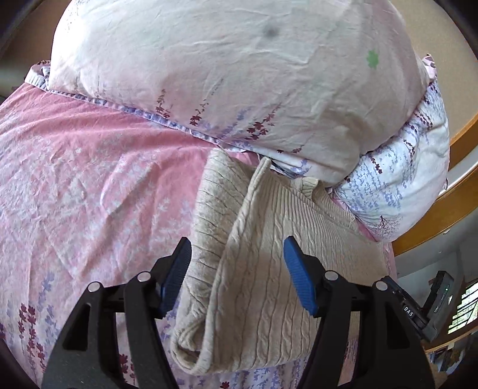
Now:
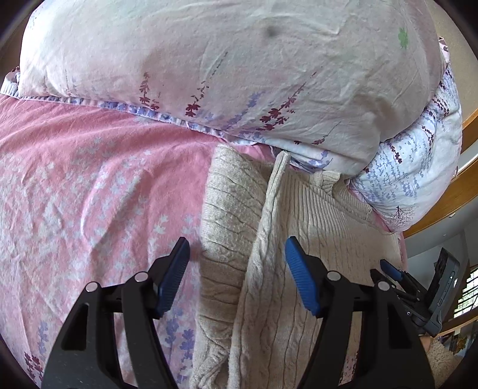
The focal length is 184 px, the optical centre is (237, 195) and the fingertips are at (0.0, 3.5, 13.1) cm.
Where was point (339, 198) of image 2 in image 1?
[320, 204]
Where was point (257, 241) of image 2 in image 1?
[237, 221]
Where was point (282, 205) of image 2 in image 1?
[261, 198]
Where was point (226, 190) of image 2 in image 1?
[216, 182]
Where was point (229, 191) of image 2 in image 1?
[218, 182]
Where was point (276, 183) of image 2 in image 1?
[257, 180]
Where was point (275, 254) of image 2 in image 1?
[251, 233]
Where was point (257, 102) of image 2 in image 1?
[244, 117]
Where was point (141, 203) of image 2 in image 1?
[150, 187]
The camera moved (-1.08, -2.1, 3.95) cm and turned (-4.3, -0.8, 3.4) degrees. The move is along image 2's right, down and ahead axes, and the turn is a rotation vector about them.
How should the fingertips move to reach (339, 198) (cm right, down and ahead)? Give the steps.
In image 1: (320, 204)
Lens distortion: too large to triangulate
Depth: about 25.2 cm
Right of the camera: about 15.6 cm
Down from the camera: about 0.5 cm
Offset = (right, down, depth) - fingertips = (15.6, 0.5, 25.2) - (0.0, 3.5, 13.1) = (15.6, -3.0, 12.1) cm
Between the fingers? no
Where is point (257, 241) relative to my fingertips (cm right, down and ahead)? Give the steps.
In image 1: (237, 221)
Lens distortion: small
Corrected for the turn = (237, 221) rotated by (4.3, 0.8, -3.4) degrees = (241, 207)
Shift in y = 207 - 241 = -34 px
Pixels from centre = 207 - 195 = 12 px
Depth = (focal length * move down - pixels from centre * move ahead) / shift = (184 * (-2.1) - 12 * 3.95) / (-34) = (-386.4 - 47.4) / (-34) = -433.8 / (-34) = 12.8 cm
Right of the camera = (x - centre x) * depth / focal length = (257 - 237) * 12.8 / 184 = 1.4 cm
Down from the camera = (y - centre y) * depth / focal length = (241 - 195) * 12.8 / 184 = 3.2 cm
Offset = (right, down, depth) - fingertips = (1.4, 3.2, 12.8) - (0.0, 3.5, 13.1) = (1.4, -0.3, -0.3) cm
Between the fingers? yes
